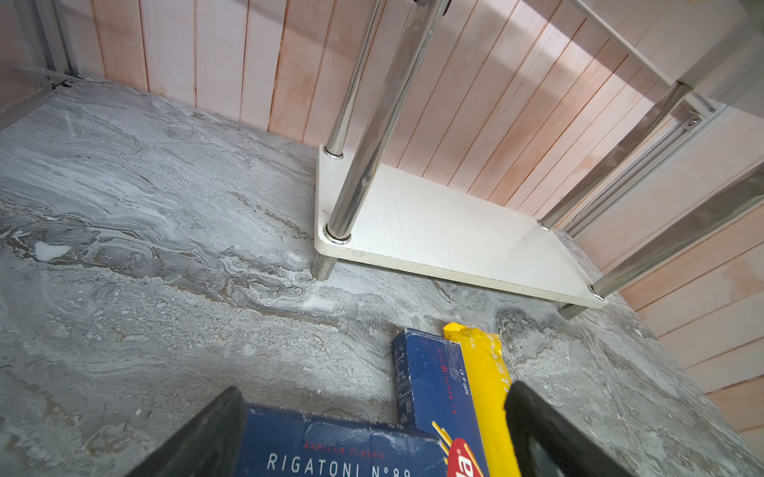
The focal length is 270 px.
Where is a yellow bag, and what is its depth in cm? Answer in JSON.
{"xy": [481, 345], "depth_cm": 31.6}
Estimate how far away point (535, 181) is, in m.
0.71
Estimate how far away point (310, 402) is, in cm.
22.9
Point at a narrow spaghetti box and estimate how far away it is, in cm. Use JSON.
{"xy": [436, 408], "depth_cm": 23.1}
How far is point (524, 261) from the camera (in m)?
0.42
